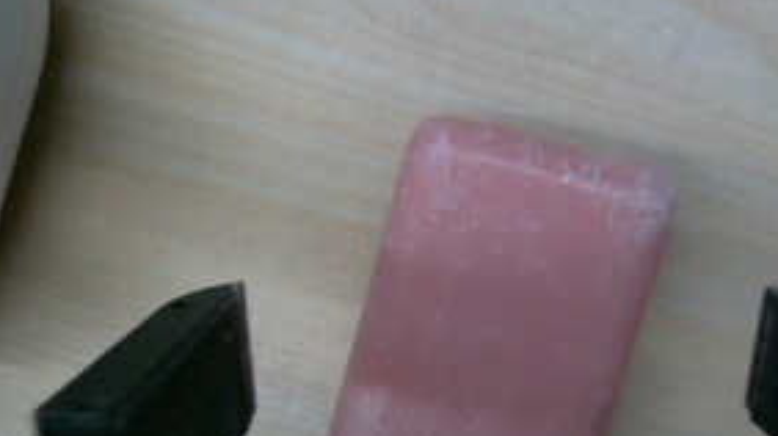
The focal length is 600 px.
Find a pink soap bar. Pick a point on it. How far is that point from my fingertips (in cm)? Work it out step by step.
Where the fingertips would meet: at (493, 310), depth: about 11.2 cm
Pink soap bar: at (531, 222), depth: about 11.0 cm
Ahead = object depth - fingertip depth = 11.0 - 11.2 = -0.2 cm
Right of the fingertips: about 0.7 cm
Down from the fingertips: about -1.6 cm
Straight-line distance = sqrt(ahead^2 + right^2 + down^2) = sqrt((-0.2)^2 + 0.7^2 + (-1.6)^2) = 1.8 cm
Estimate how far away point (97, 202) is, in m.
0.150
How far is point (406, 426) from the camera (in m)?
0.114
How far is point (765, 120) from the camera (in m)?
0.131
